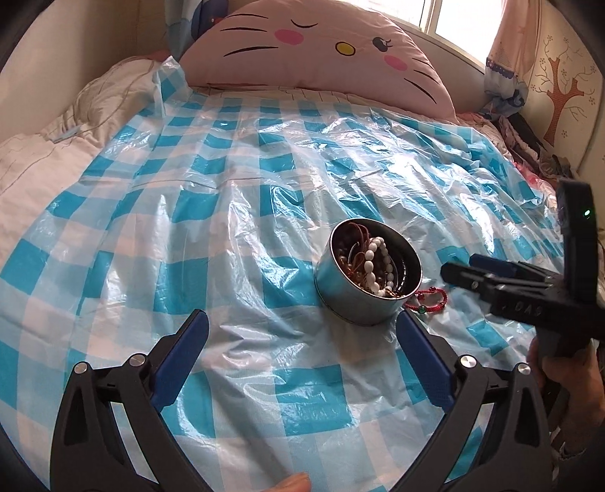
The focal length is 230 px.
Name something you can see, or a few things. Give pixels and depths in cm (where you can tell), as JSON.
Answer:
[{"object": "pink cat-face pillow", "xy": [313, 49], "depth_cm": 57.9}, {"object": "white bead bracelet", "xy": [374, 261]}, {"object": "round metal tin", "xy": [362, 298], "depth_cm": 18.0}, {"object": "blue-checked plastic sheet", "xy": [235, 212], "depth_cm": 25.8}]

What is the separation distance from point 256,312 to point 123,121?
0.527 m

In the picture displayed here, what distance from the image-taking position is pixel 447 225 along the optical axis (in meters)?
0.301

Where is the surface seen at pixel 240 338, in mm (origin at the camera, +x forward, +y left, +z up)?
(170, 47, -73)

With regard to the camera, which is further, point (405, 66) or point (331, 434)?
point (405, 66)

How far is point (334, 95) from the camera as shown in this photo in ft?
2.241

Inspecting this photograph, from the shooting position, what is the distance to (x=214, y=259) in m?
0.217

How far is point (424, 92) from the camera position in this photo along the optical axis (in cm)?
66.5

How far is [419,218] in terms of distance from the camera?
29.9cm

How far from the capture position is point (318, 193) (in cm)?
30.5

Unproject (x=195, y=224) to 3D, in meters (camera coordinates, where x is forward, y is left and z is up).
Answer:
(0.244, 0.119, 0.025)

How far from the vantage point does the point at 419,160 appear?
447mm

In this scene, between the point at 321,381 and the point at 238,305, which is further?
the point at 238,305

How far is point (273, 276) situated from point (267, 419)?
127 mm

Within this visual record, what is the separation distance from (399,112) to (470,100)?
2.612ft

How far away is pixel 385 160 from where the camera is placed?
16.45 inches

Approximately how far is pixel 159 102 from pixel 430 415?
70.1 centimetres

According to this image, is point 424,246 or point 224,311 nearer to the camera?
point 224,311
